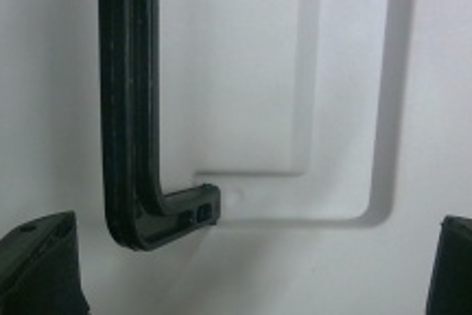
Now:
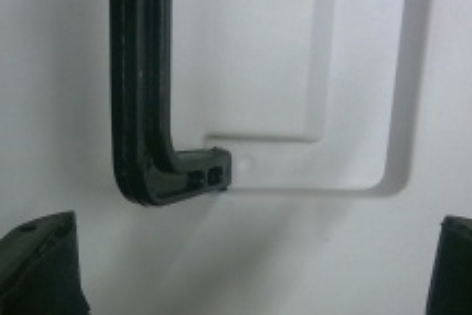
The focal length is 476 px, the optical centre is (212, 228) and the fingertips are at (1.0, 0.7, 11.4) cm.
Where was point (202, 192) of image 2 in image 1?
[192, 229]
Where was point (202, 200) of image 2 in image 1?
[192, 236]
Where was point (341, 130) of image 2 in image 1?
[327, 162]
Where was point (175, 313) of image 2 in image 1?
out of view
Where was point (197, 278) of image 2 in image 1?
[190, 309]
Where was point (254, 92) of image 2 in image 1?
[241, 130]
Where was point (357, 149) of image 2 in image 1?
[342, 180]
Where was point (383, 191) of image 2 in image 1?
[369, 221]
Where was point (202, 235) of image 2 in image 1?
[193, 268]
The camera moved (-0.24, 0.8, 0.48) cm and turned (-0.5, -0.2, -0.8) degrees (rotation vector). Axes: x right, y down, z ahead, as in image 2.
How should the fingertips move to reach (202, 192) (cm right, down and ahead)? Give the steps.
In image 1: (192, 229)
Lens distortion: small
With the camera's turn undone = (192, 229) rotated by (0.5, 0.2, 0.8) degrees = (194, 225)
Shift in y = 225 - 192 = 33 px
Pixels from centre = 225 - 228 = -3 px
Depth = (focal length · move down - pixels from centre · move ahead) / shift = (476 · 0.8 - (-3) · 0.48) / 33 = (380.8 - (-1.44)) / 33 = 382.24 / 33 = 11.6 cm
Right of the camera = (x - centre x) · depth / focal length = (202 - 212) · 11.6 / 476 = -0.2 cm
Down from the camera = (y - centre y) · depth / focal length = (192 - 228) · 11.6 / 476 = -0.9 cm
From the fingertips = (right, down, depth) - fingertips = (-0.2, -0.9, 11.6) - (1.0, 0.7, 11.4) = (-1.2, -1.6, 0.2) cm
Between the fingers? maybe
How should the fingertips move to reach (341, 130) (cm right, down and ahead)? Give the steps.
In image 1: (327, 162)
Lens distortion: small
With the camera's turn undone = (327, 162) rotated by (0.5, 0.2, 0.8) degrees = (330, 159)
Shift in y = 159 - 130 = 29 px
Pixels from centre = 159 - 228 = -69 px
Depth = (focal length · move down - pixels from centre · move ahead) / shift = (476 · 0.8 - (-69) · 0.48) / 29 = (380.8 - (-33.12)) / 29 = 413.92 / 29 = 14.3 cm
Right of the camera = (x - centre x) · depth / focal length = (341 - 212) · 14.3 / 476 = 3.9 cm
Down from the camera = (y - centre y) · depth / focal length = (130 - 228) · 14.3 / 476 = -2.9 cm
From the fingertips = (right, down, depth) - fingertips = (3.9, -2.9, 14.3) - (1.0, 0.7, 11.4) = (2.9, -3.6, 2.9) cm
Between the fingers? no
